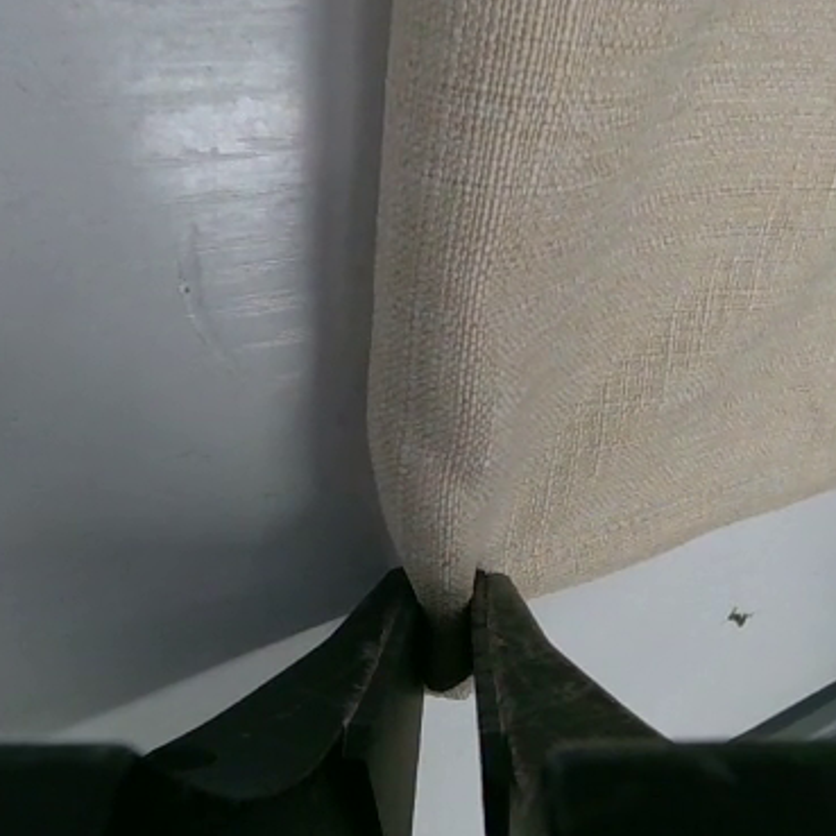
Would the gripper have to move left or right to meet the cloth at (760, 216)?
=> Looks like right.
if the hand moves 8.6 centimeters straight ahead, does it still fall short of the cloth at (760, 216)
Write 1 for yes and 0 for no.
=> 0
